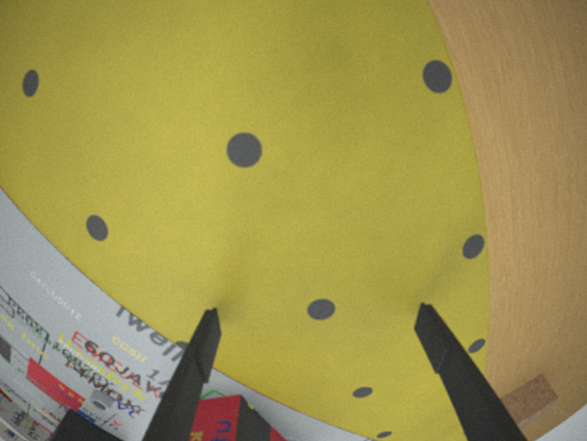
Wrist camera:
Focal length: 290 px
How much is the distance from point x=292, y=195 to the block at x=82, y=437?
Approximately 218 millimetres.

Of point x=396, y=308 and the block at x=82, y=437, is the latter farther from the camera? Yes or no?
Yes.

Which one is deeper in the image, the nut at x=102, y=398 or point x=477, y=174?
The nut at x=102, y=398.

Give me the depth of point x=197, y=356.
Approximately 70 millimetres.

